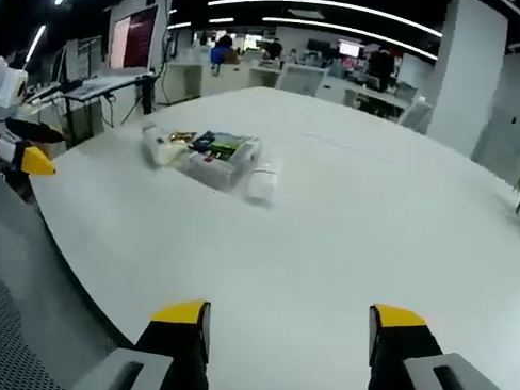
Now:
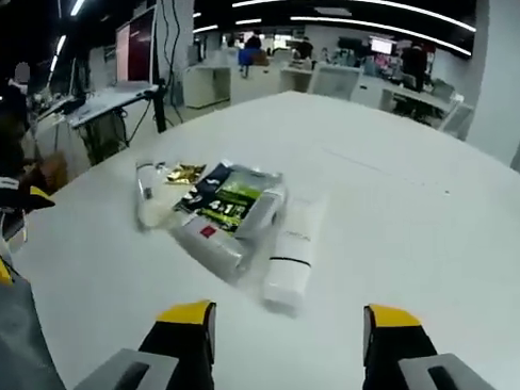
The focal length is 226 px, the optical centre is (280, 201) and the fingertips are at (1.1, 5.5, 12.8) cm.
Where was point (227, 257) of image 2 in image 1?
[222, 172]
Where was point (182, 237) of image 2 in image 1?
[187, 168]
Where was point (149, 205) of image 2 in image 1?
[162, 147]
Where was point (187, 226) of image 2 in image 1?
[193, 158]
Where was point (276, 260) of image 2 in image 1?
[257, 172]
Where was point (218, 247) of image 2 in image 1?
[216, 167]
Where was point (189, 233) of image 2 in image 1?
[195, 162]
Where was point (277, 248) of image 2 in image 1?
[257, 167]
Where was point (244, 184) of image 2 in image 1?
[229, 142]
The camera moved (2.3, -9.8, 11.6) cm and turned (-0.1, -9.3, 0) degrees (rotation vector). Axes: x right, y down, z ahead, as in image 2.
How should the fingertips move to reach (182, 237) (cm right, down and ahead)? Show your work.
In image 1: (187, 168)
Lens distortion: too large to triangulate
Estimated depth: about 25.0 cm
Right of the camera: about -11.6 cm
Down from the camera: about 4.2 cm
Offset = (right, down, depth) - fingertips = (-11.6, 4.2, 25.0) - (1.1, 5.5, 12.8) = (-12.7, -1.3, 12.2) cm
Would the fingertips close on that exact spot? no
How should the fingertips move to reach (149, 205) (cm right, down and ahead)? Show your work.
In image 1: (162, 147)
Lens distortion: large, but it has little effect on this depth
With the camera's turn undone = (162, 147) rotated by (0.1, 9.3, 0) degrees = (205, 150)
Parallax in x = 205 - 149 = 56 px
Pixels from centre = 205 - 280 = -75 px
Depth = (focal length * move right - pixels from centre * move ahead) / parallax = (226 * 2.3 - (-75) * 11.6) / 56 = (519.8 - (-870)) / 56 = 1389.8 / 56 = 24.8 cm
Right of the camera: about -16.3 cm
Down from the camera: about 0.4 cm
Offset = (right, down, depth) - fingertips = (-16.3, 0.4, 24.8) - (1.1, 5.5, 12.8) = (-17.4, -5.1, 12.0) cm
Would the fingertips close on that exact spot? no
